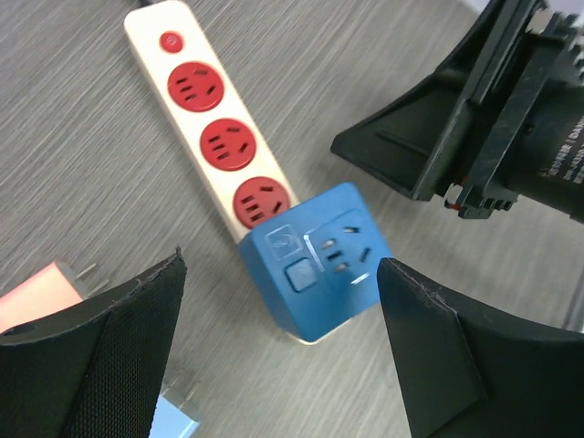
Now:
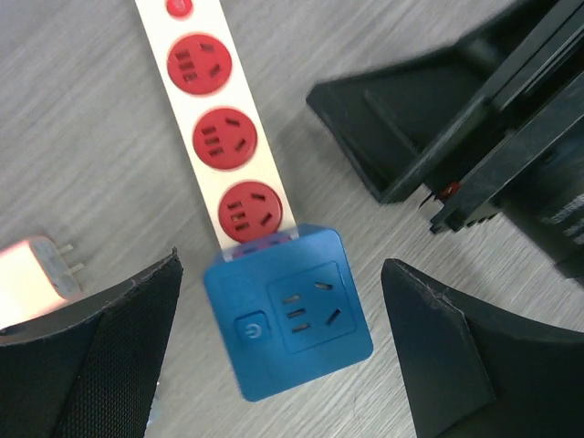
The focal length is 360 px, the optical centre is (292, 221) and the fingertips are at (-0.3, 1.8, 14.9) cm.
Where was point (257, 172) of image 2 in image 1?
[262, 169]
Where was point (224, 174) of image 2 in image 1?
[233, 174]
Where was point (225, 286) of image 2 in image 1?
[270, 241]
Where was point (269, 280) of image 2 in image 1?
[305, 230]
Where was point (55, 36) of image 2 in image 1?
[55, 83]
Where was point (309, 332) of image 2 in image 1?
[348, 270]
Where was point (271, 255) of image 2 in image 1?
[301, 211]
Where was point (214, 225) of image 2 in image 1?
[231, 220]
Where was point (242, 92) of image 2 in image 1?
[237, 105]
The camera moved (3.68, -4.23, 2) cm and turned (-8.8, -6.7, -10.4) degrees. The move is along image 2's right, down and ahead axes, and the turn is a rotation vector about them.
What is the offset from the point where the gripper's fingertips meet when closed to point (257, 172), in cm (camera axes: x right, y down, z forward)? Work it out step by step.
Match in image 1: (262, 169)
Lens distortion: small
Without the rotation = (262, 169) rotated by (8.8, 6.7, 10.4) degrees = (319, 110)
Shift in x = 319 - 257 = 62 px
Pixels from centre = 319 - 292 = 27 px
Depth = (focal length * move right - pixels from centre * move ahead) / shift = (360 * 3.68 - 27 * 2) / 62 = (1324.8 - 54) / 62 = 1270.8 / 62 = 20.5 cm
Right of the camera = (x - centre x) * depth / focal length = (257 - 292) * 20.5 / 360 = -2.0 cm
Down from the camera = (y - centre y) * depth / focal length = (172 - 221) * 20.5 / 360 = -2.8 cm
Offset = (right, down, depth) - fingertips = (-2.0, -2.8, 20.5) - (-0.3, 1.8, 14.9) = (-1.7, -4.6, 5.6) cm
Is that point where the fingertips would close? no
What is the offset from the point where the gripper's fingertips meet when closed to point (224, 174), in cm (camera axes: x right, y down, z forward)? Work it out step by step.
Match in image 1: (233, 174)
Lens distortion: small
Without the rotation = (233, 174) rotated by (8.8, 6.7, 10.4) degrees = (289, 111)
Shift in x = 289 - 224 = 65 px
Pixels from centre = 289 - 292 = -3 px
Depth = (focal length * move right - pixels from centre * move ahead) / shift = (360 * 3.68 - (-3) * 2) / 65 = (1324.8 - (-6)) / 65 = 1330.8 / 65 = 20.5 cm
Right of the camera = (x - centre x) * depth / focal length = (224 - 292) * 20.5 / 360 = -3.9 cm
Down from the camera = (y - centre y) * depth / focal length = (174 - 221) * 20.5 / 360 = -2.7 cm
Offset = (right, down, depth) - fingertips = (-3.9, -2.7, 20.5) - (-0.3, 1.8, 14.9) = (-3.6, -4.5, 5.6) cm
Is that point where the fingertips would close? no
